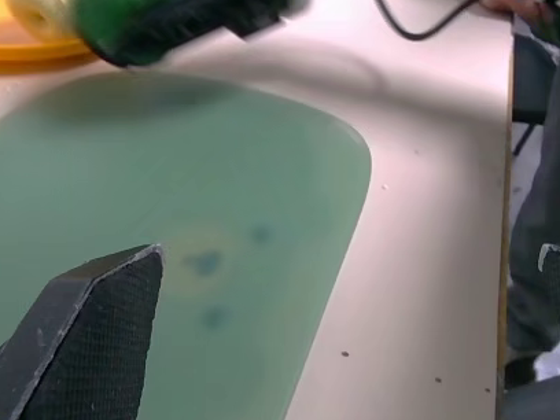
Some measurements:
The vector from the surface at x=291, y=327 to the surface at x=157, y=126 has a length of 159 mm.
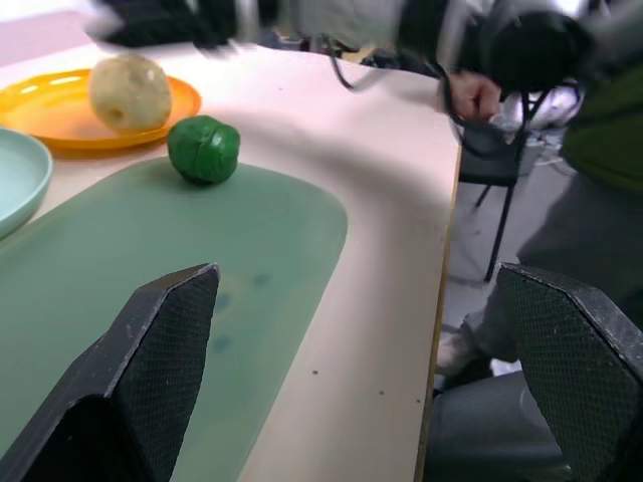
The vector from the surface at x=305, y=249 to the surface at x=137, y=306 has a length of 221 mm.
